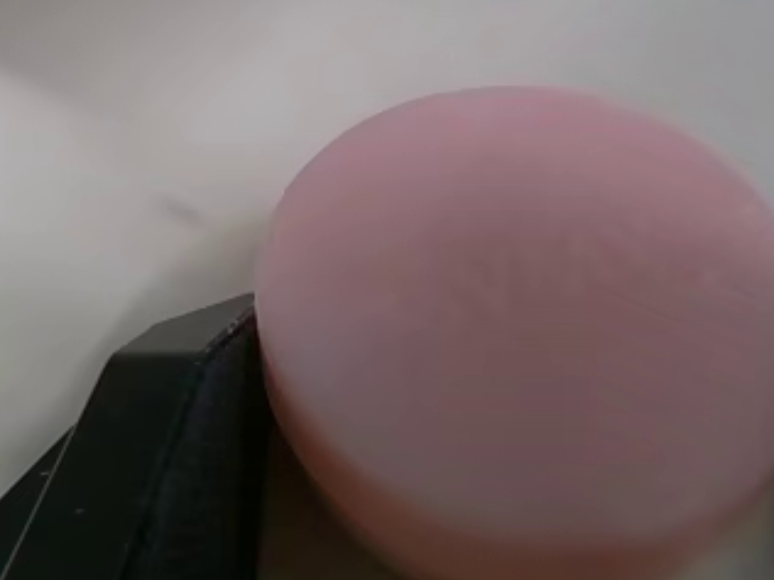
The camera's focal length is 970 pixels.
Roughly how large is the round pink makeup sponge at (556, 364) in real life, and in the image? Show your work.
True size ≈ 5.4 cm
Edge pixels: (334, 141), (723, 531)
Size in pixels = sqrt((723 - 334)^2 + (531 - 141)^2) = 551 px
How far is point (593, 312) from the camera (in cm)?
8.6
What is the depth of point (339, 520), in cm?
8.9
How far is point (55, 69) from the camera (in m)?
0.12
